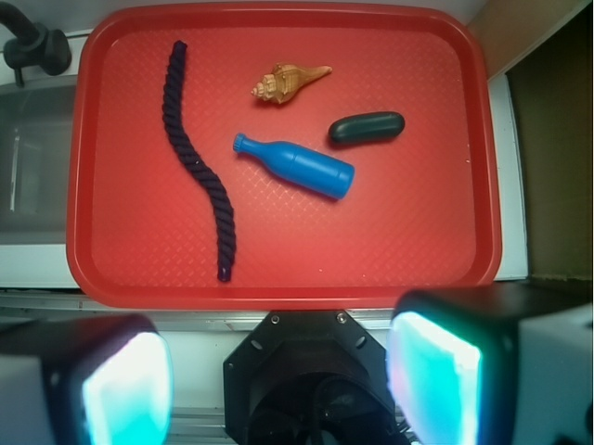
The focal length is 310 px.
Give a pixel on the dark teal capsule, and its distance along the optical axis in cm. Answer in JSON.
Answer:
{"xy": [367, 128], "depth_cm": 28.0}

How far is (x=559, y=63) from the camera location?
0.25m

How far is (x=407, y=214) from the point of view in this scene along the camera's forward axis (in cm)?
29.4

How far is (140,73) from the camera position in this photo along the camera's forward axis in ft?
0.98

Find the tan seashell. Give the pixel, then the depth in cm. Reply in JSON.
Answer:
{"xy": [288, 82], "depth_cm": 27.1}

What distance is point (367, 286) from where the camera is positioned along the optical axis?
0.944 feet

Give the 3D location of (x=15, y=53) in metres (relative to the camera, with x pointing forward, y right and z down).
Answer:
(0.268, -0.265, -0.173)

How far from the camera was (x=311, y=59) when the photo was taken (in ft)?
0.99

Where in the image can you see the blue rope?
(200, 167)

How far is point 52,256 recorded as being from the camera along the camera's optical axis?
28.7 cm

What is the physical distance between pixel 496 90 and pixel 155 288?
40.4 cm

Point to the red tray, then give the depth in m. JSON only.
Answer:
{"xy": [473, 232], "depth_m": 0.295}

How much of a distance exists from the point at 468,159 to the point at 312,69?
180 millimetres

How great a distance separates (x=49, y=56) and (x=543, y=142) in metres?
0.49

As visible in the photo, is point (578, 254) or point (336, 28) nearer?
point (578, 254)

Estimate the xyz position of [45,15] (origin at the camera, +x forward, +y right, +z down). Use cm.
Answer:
(28.4, -24.9, -22.3)

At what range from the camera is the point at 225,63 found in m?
0.30

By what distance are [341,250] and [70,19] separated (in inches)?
14.64

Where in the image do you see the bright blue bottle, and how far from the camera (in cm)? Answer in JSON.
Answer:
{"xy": [297, 167], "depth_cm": 27.0}

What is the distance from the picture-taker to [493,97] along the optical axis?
1.011 ft
